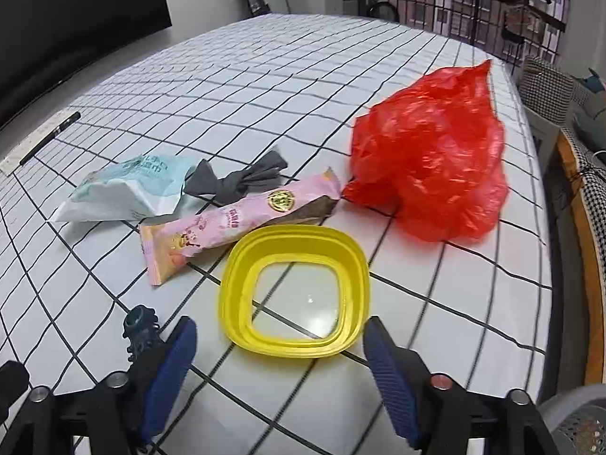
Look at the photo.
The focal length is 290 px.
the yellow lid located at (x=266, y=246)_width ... 7.7 centimeters
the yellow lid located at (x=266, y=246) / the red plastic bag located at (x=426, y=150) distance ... 10.2 centimeters
